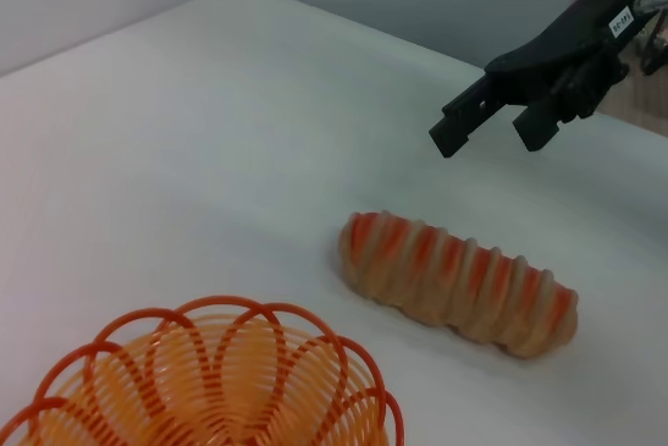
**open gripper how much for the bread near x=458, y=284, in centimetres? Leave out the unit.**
5

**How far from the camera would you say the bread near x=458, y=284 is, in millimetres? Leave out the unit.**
401

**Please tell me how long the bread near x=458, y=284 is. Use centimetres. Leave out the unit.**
14

